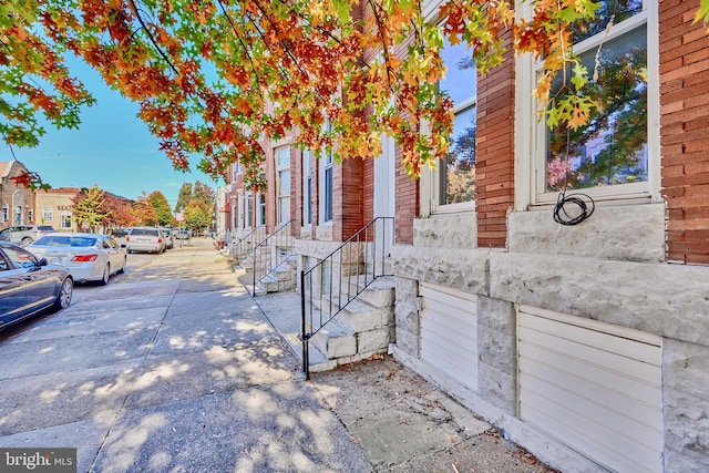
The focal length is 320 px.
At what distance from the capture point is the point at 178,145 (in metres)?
4.57

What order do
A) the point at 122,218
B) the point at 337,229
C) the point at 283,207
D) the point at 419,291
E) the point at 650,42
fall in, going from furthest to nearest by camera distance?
1. the point at 122,218
2. the point at 283,207
3. the point at 337,229
4. the point at 419,291
5. the point at 650,42

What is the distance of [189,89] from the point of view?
344 cm

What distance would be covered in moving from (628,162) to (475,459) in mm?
2558

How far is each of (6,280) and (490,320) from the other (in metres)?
6.83

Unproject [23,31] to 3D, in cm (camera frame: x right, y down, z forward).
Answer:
(-364, -225, 348)

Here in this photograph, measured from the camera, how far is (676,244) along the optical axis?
1.94 meters

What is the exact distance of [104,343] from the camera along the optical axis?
482 centimetres

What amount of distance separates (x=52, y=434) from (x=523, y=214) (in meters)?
4.56

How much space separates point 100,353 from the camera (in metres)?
4.45

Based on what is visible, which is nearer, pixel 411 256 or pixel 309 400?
pixel 309 400

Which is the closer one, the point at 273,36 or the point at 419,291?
the point at 273,36

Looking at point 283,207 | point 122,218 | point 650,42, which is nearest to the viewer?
point 650,42

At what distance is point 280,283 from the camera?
8422 millimetres

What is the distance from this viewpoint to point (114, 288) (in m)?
8.98

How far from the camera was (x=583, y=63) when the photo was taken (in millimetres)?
2625

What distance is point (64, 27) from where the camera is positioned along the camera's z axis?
3.66m

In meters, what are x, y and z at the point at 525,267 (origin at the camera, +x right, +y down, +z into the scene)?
(1.47, 0.27, 2.71)

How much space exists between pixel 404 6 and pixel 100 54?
10.4 ft

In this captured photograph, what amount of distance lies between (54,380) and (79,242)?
763cm

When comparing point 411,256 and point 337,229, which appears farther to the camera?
point 337,229

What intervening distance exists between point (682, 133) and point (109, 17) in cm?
430

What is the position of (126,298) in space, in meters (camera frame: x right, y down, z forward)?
(-5.54, 1.51, 7.71)
